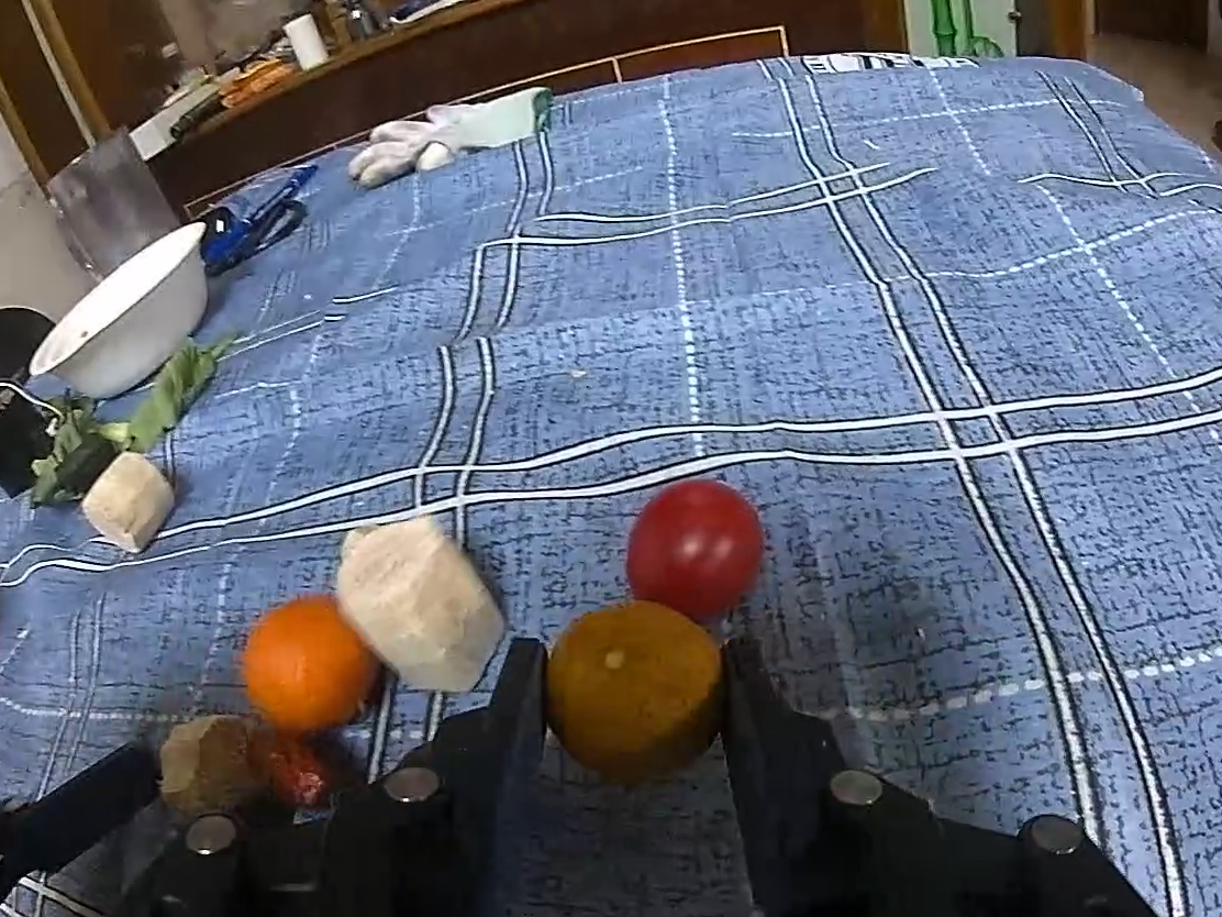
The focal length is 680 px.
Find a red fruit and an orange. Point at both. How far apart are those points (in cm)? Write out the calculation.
Red fruit: at (700, 536), depth: about 13.1 cm
Orange: at (309, 670), depth: about 12.8 cm
Difference in the image plane: about 8.6 cm
Depth difference = 13.1 - 12.8 = 0.3 cm
Distance = sqrt(difference in the image plane^2 + depth difference^2) = sqrt(8.6^2 + 0.3^2) = 8.6 cm
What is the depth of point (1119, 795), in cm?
9.1
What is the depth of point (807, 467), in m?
0.16
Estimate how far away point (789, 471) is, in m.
0.16
